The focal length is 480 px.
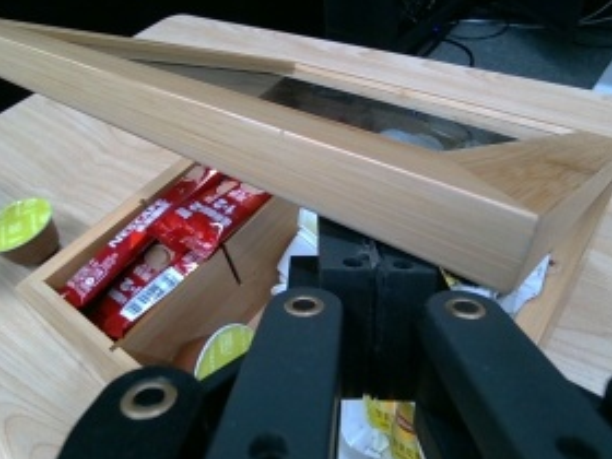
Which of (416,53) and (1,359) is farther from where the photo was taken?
(416,53)

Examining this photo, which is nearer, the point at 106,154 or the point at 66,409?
the point at 66,409

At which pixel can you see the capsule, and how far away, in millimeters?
(18, 226), 349 millimeters

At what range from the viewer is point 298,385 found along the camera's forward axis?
5.7 centimetres

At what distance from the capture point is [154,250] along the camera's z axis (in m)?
0.273

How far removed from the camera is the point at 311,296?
0.251ft

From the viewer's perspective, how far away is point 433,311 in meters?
0.073

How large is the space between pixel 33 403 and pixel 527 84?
1.491 feet

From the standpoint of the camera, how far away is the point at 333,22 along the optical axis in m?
1.639

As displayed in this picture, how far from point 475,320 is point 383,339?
0.70 inches

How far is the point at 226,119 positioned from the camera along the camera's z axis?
0.104m

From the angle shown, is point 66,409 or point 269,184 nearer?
point 269,184

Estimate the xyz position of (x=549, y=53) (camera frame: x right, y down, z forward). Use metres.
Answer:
(0.852, -0.615, 1.613)

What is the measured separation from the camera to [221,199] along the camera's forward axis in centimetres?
25.9

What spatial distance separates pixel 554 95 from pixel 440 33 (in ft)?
5.066

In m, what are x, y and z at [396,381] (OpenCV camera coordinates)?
(0.016, 0.027, 0.084)

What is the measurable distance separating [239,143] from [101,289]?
19.6 cm

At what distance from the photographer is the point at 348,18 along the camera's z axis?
63.14 inches
